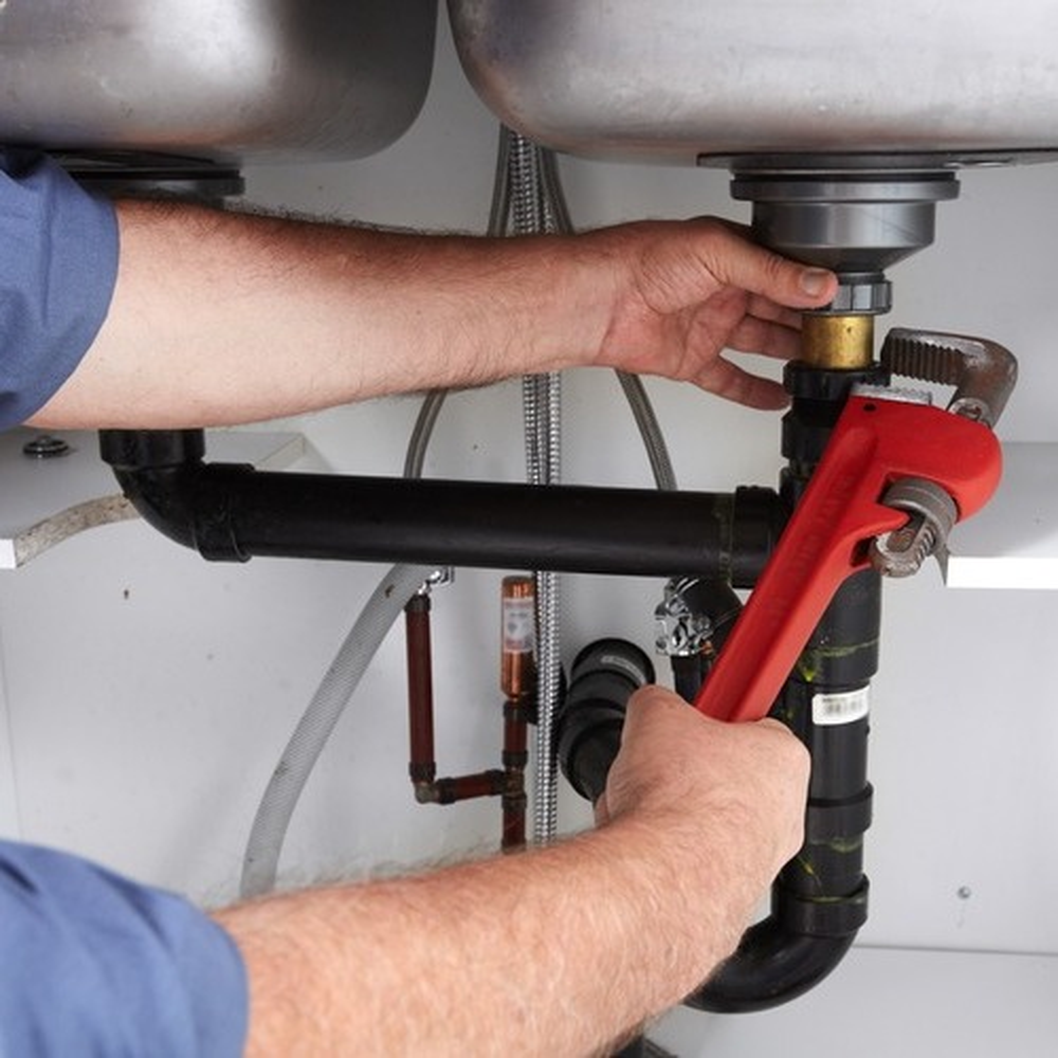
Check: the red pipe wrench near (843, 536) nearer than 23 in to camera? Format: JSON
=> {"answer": false}
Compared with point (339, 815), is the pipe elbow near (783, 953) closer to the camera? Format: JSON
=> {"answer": true}
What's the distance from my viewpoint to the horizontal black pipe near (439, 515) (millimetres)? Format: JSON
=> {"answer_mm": 1154}
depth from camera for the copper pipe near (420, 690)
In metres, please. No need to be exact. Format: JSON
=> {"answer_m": 1.38}
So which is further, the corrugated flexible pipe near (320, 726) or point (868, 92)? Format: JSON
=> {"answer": "corrugated flexible pipe near (320, 726)"}
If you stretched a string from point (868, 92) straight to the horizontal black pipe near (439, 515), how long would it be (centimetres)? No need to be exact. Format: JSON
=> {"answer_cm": 37}
